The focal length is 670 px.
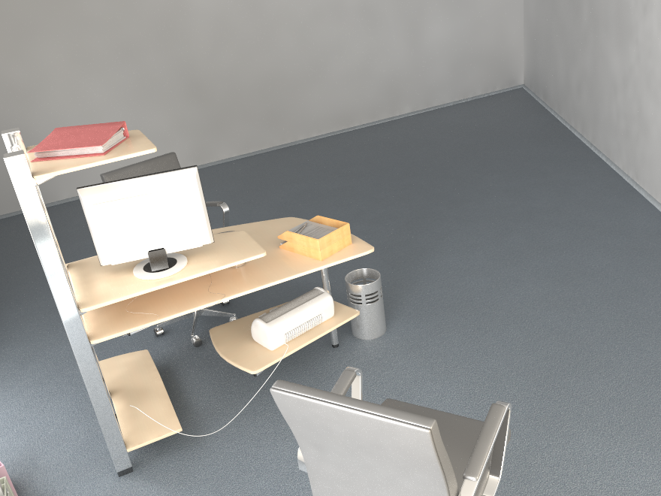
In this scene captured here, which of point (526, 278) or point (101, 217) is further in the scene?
point (526, 278)

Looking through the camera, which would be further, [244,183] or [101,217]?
[244,183]

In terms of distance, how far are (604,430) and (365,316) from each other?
142 cm

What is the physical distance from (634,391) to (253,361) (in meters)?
1.88

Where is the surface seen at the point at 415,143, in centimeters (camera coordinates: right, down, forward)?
(94, -114, 732)

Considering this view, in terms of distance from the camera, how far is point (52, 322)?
4.64m

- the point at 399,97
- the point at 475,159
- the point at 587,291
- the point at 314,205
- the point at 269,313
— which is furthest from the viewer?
the point at 399,97

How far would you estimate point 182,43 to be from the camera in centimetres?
703

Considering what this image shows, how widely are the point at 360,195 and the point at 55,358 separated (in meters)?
2.99

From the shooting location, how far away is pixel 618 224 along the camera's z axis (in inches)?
191

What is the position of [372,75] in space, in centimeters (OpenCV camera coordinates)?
(50, -208, 807)

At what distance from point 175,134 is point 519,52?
4690 mm

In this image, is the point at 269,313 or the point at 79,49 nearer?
the point at 269,313

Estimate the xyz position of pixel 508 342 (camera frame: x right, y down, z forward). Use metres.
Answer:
(1.00, 0.53, 3.70)

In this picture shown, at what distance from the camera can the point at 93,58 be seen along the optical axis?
264 inches

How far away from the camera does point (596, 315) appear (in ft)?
12.6

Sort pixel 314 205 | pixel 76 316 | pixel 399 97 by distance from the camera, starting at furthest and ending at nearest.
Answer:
1. pixel 399 97
2. pixel 314 205
3. pixel 76 316

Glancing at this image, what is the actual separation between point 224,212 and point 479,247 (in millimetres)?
1898

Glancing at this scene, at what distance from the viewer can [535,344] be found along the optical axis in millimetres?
3645

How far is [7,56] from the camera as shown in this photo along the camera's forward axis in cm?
640

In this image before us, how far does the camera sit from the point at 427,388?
3.43 metres

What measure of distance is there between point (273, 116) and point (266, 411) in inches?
193

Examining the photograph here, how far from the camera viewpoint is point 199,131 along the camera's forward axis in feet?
24.3
